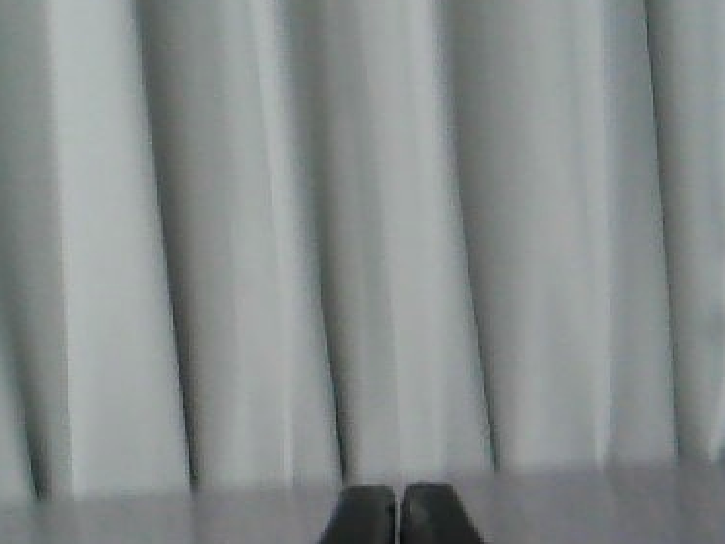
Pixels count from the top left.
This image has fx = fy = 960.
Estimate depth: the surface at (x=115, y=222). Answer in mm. Roughly 798 millimetres.
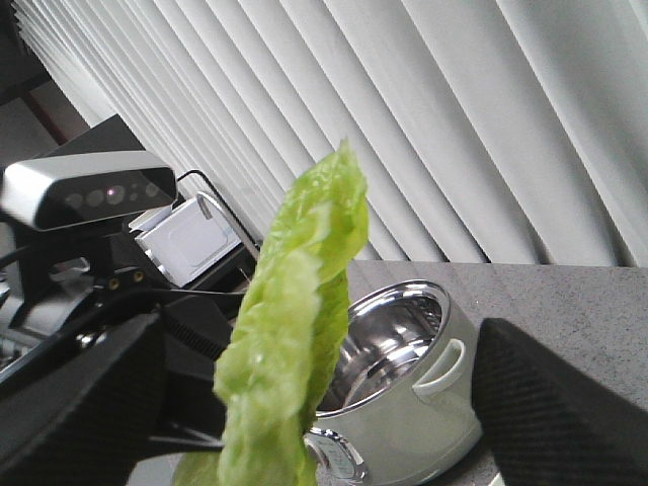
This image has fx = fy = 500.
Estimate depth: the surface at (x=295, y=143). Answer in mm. Roughly 1110 millimetres.
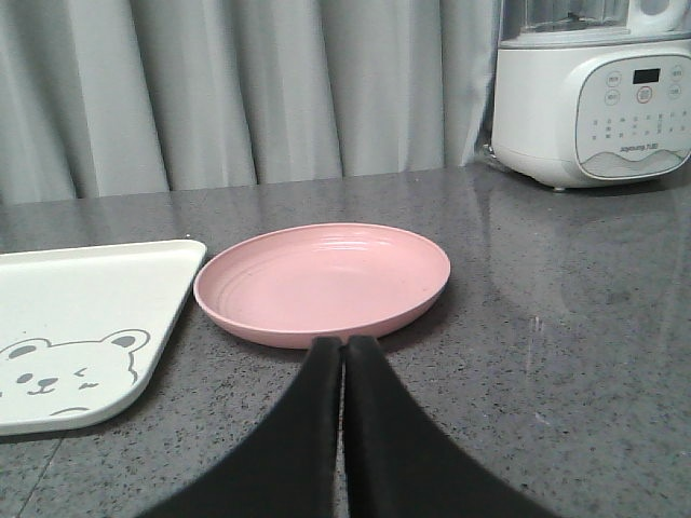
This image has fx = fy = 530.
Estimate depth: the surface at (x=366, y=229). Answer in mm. Roughly 501 millimetres.
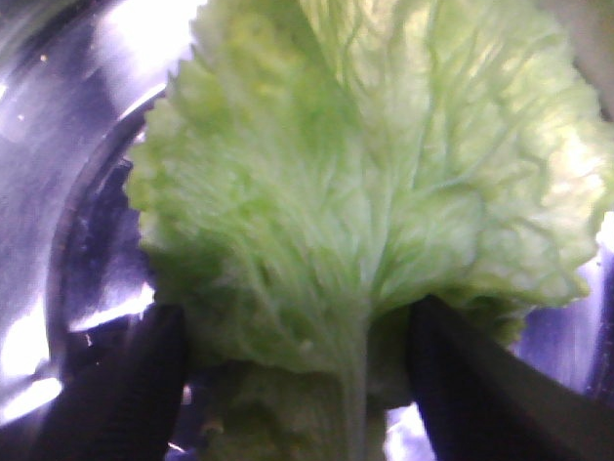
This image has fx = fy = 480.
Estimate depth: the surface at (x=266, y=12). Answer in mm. Roughly 92 millimetres.
